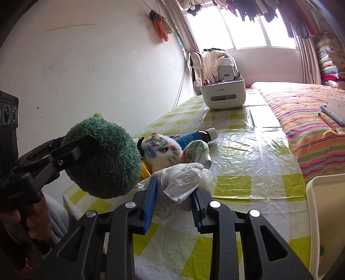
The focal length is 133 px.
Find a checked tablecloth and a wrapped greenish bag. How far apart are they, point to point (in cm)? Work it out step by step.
Checked tablecloth: pixel (233, 183), depth: about 18.9 cm
Wrapped greenish bag: pixel (195, 153), depth: about 20.8 cm
Difference in the image plane: about 7.7 cm
Depth difference = 20.8 - 18.9 = 1.9 cm
Distance = sqrt(difference in the image plane^2 + depth difference^2) = sqrt(7.7^2 + 1.9^2) = 7.9 cm
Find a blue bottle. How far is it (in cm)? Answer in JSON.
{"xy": [194, 135], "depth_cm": 29.4}
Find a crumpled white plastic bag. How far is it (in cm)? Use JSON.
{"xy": [183, 178], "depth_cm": 9.7}
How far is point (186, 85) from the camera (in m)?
1.496
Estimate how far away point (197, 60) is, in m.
1.453
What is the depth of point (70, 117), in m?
0.484
